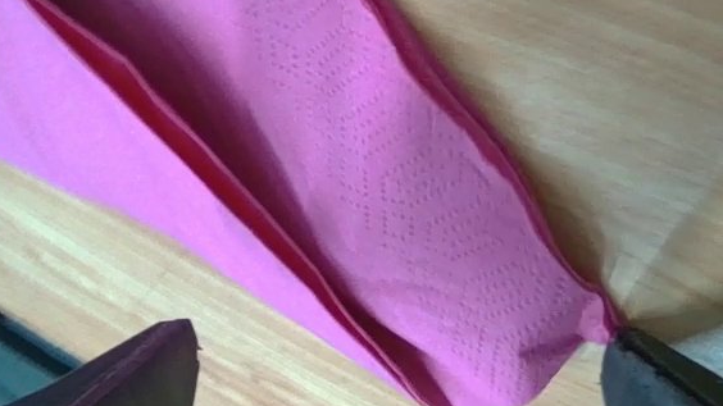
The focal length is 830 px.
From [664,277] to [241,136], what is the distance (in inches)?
3.19

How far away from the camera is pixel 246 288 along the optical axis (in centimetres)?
21.5

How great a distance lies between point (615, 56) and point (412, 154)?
0.134 feet

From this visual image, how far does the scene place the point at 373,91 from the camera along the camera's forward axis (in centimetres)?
13.4

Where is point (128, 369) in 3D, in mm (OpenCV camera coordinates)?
(-33, 24, 117)

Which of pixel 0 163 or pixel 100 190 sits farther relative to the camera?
pixel 0 163

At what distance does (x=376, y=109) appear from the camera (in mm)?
136

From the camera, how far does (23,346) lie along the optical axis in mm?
388

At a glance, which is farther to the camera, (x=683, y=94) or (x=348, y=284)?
(x=348, y=284)

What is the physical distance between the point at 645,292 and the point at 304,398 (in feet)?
0.437

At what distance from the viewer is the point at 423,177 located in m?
0.141

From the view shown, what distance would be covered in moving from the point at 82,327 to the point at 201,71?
7.39 inches

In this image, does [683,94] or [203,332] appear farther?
[203,332]

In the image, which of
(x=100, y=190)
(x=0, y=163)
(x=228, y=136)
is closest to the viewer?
(x=228, y=136)

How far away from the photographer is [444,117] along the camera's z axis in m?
0.130

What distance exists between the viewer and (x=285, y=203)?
0.535 ft

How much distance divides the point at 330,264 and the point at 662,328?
65 mm

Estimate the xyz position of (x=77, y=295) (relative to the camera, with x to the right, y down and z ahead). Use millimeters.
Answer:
(-98, 32, 291)

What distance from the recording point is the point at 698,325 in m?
0.133

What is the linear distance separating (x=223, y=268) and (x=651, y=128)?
11.5 cm

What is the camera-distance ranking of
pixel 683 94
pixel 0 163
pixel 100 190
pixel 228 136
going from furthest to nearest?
pixel 0 163
pixel 100 190
pixel 228 136
pixel 683 94

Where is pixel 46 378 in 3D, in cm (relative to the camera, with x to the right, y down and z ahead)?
(-14.6, 8.2, 38.8)

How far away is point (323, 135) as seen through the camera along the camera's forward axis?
0.147 meters
